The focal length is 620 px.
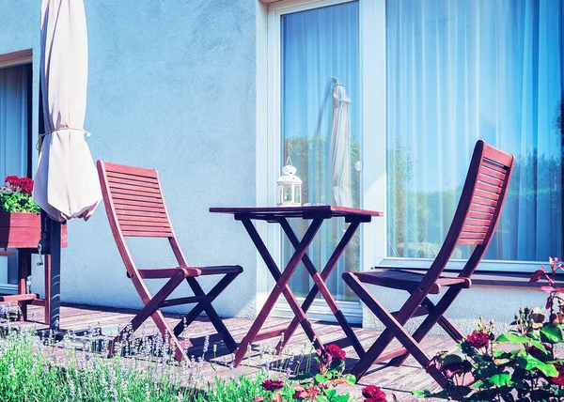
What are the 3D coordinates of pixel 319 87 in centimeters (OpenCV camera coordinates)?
(31, -94, 513)

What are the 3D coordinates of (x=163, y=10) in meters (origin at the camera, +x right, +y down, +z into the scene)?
(-1.08, -1.72, 5.61)

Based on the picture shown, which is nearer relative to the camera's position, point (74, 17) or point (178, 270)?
point (178, 270)

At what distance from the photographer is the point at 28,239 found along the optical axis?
4.73m

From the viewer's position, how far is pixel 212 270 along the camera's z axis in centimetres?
332

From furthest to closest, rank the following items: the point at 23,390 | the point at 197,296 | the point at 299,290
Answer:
the point at 299,290 > the point at 197,296 > the point at 23,390

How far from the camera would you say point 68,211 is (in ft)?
12.2

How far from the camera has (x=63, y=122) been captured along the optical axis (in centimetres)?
380

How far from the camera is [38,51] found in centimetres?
647

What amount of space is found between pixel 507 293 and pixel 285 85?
8.10 feet

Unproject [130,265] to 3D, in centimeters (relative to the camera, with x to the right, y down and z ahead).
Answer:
(-78, 33, 317)

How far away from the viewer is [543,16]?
4258 millimetres

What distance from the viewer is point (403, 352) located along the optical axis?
3045 mm

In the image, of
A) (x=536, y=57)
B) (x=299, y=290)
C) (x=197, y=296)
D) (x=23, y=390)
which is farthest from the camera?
(x=299, y=290)

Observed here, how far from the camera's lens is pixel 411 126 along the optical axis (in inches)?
185

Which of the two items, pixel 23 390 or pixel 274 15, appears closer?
pixel 23 390

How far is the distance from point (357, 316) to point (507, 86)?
2.00m

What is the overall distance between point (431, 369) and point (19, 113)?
6.22m

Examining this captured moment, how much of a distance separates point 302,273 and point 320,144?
1.08 m

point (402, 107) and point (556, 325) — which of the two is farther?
point (402, 107)

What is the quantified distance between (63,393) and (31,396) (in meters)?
0.20

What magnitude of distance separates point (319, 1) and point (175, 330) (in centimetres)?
297

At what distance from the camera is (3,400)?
269 centimetres
